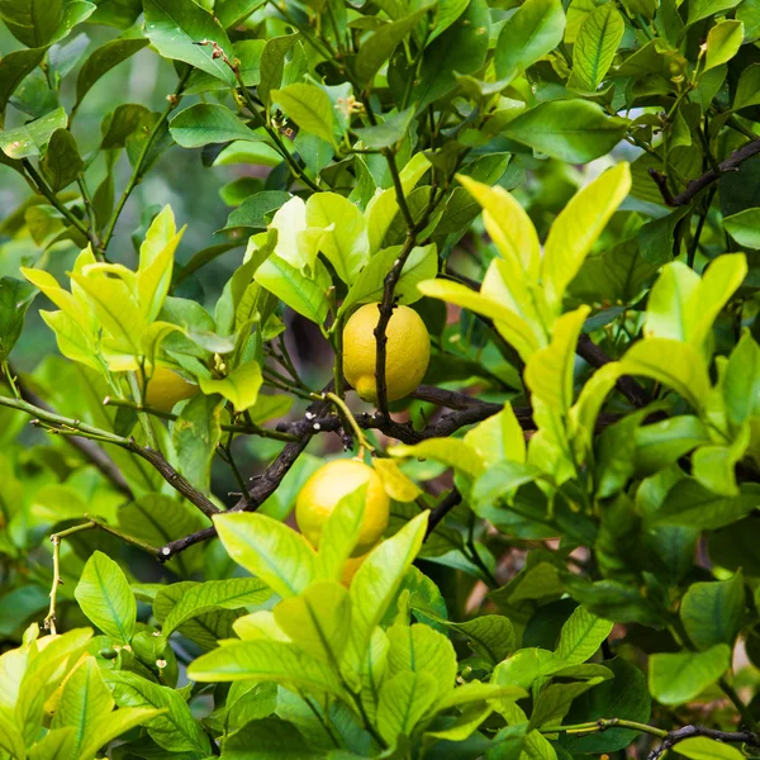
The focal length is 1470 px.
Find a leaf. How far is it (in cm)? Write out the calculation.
Position in the image: (266, 666)
Endpoints: (191, 663), (336, 675)
Apparent size = √((336 - 191)² + (675 - 663)²) = 145 px
True size ≈ 8.5 cm
Depth = focal length · true size / apparent size = 1470 · 8.5 / 145 = 86.2 cm
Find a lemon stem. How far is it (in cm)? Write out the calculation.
Position in the image: (352, 423)
Endpoints: (328, 392), (370, 451)
Apparent size = √((370 - 328)² + (451 - 392)²) = 72 px
True size ≈ 5.0 cm
Depth = focal length · true size / apparent size = 1470 · 5.0 / 72 = 102.1 cm
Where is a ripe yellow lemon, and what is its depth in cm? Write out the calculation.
Position in the image: (395, 352)
Endpoints: (365, 400), (405, 307)
Apparent size = √((405 - 365)² + (400 - 307)²) = 101 px
True size ≈ 7.6 cm
Depth = focal length · true size / apparent size = 1470 · 7.6 / 101 = 110.6 cm
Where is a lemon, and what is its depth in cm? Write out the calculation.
Position in the image: (333, 493)
Endpoints: (297, 499), (389, 503)
Apparent size = √((389 - 297)² + (503 - 499)²) = 92 px
True size ≈ 6.2 cm
Depth = focal length · true size / apparent size = 1470 · 6.2 / 92 = 99.1 cm
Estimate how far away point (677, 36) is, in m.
1.14
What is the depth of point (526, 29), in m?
1.00
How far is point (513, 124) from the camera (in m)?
1.00
